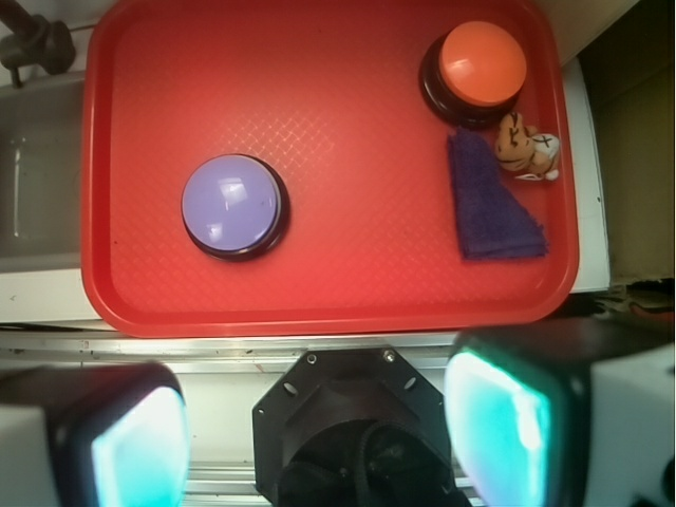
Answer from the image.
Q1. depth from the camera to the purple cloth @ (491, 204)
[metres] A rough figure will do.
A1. ~0.28 m.

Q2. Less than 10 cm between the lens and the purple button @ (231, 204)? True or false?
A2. False.

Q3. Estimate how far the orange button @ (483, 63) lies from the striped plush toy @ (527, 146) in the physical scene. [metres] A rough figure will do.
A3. ~0.07 m.

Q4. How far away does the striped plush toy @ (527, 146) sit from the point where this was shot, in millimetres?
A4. ~268 mm.

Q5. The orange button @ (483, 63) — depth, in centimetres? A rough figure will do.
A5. ~27 cm.

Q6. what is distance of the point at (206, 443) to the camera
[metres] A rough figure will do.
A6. ~0.30 m.

